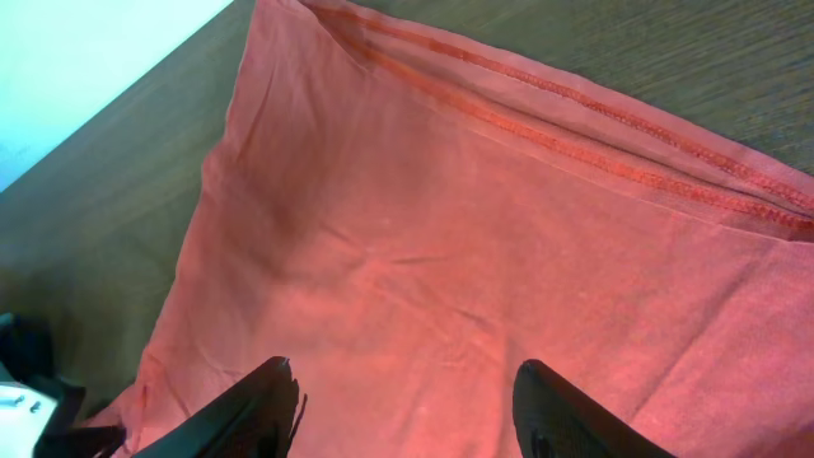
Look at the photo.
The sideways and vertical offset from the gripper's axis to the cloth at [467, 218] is 1.6 in to the right and 1.4 in down.
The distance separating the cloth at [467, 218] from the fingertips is 7.2 in.
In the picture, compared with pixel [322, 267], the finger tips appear lower.
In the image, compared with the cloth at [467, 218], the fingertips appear lower.
